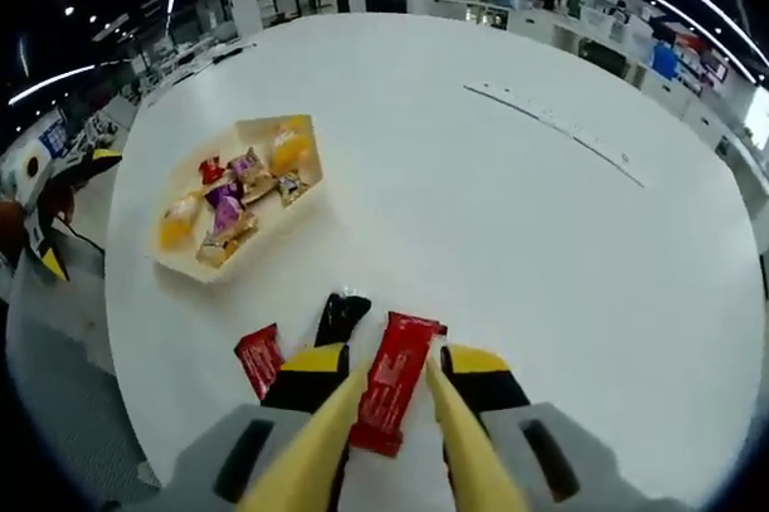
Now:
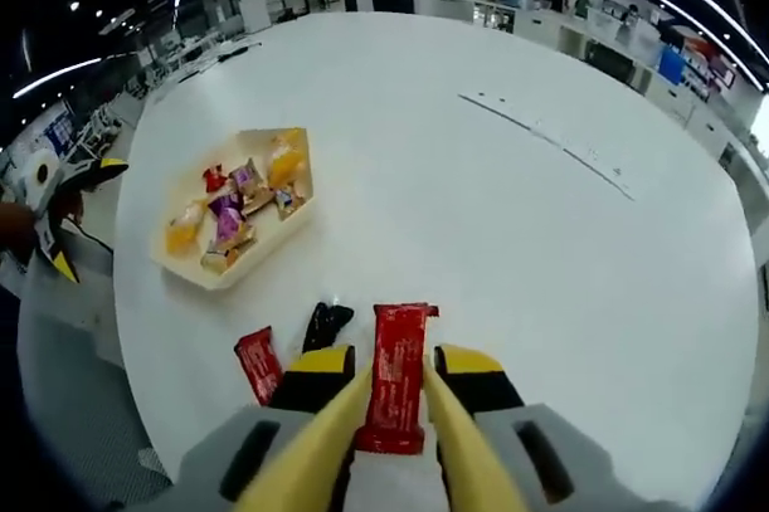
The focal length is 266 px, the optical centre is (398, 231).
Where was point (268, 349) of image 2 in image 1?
[274, 348]
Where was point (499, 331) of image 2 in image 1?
[527, 317]
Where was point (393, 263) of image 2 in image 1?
[410, 249]
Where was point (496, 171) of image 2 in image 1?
[508, 157]
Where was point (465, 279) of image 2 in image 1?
[487, 264]
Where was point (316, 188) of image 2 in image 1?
[322, 175]
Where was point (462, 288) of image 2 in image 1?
[486, 273]
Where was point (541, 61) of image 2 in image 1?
[540, 55]
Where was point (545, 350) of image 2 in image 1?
[575, 335]
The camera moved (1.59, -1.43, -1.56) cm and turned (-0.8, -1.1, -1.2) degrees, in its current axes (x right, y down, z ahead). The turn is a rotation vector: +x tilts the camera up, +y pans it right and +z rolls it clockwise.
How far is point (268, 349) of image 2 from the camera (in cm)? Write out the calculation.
Same point in image 1: (274, 348)
Lens distortion: too large to triangulate
Depth ~ 15.8 cm
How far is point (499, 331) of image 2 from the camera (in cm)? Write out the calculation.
Same point in image 1: (527, 317)
Lens distortion: too large to triangulate
Depth ~ 17.0 cm
